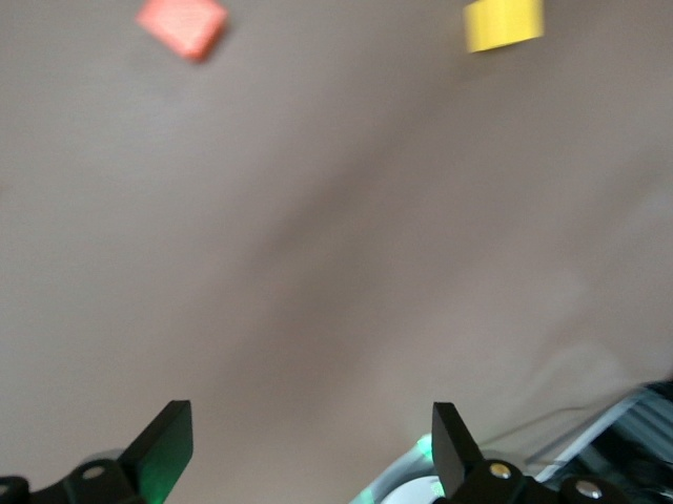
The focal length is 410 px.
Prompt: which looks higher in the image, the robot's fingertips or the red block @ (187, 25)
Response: the red block @ (187, 25)

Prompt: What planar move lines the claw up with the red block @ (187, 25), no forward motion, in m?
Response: left by 0.125 m, up by 0.250 m

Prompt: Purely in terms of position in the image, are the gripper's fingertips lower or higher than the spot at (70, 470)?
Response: higher

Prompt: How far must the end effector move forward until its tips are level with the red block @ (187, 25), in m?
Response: 0.217 m

